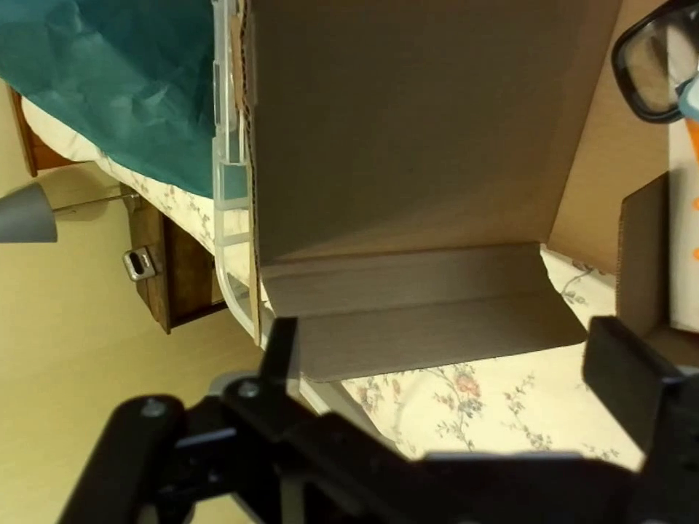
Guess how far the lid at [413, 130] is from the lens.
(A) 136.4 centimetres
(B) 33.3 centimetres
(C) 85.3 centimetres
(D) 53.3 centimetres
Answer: (B) 33.3 centimetres
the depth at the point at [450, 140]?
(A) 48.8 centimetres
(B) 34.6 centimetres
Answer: (B) 34.6 centimetres
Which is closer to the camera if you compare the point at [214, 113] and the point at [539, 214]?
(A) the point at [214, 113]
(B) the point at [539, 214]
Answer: (A) the point at [214, 113]
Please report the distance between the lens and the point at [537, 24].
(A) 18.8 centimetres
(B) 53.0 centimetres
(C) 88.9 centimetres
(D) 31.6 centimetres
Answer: (D) 31.6 centimetres
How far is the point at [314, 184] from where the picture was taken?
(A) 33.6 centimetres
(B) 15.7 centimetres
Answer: (A) 33.6 centimetres
